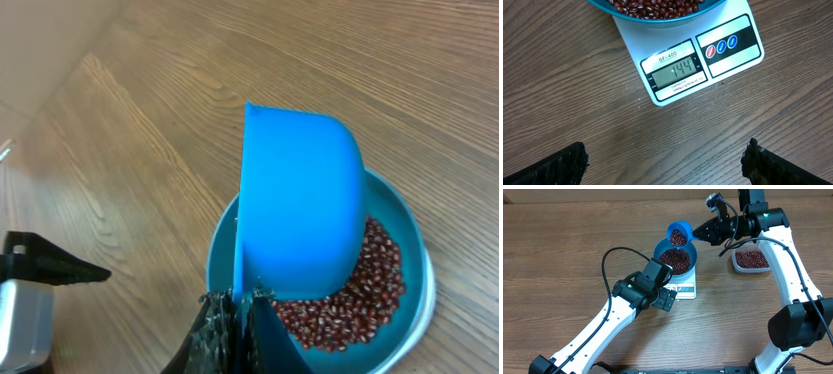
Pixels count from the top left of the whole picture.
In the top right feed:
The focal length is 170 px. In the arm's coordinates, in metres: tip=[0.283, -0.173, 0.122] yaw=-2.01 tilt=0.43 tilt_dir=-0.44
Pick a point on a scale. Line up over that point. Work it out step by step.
Scale: pixel (729, 61)
Spot straight below the gripper: (668, 115)
Error right in the picture: about 0.076 m
Error up in the picture: about 0.071 m
Picture right, in the arm's axes = (cos(yaw), sin(yaw)) = (cos(-2.01), sin(-2.01)) = (-0.425, -0.905)
Picture up, in the arm's axes = (-sin(yaw), cos(yaw)) = (0.905, -0.425)
Move = error right * picture right + error up * picture up = 0.076 * (-0.425, -0.905) + 0.071 * (0.905, -0.425) = (0.032, -0.099) m
Goal = tip + move = (0.283, -0.173) + (0.032, -0.099) = (0.315, -0.272) m
Distance to move = sqrt(0.032^2 + (-0.099)^2) = 0.104 m
Lined up to begin with (within 0.02 m)? 0.104 >= 0.02, so no
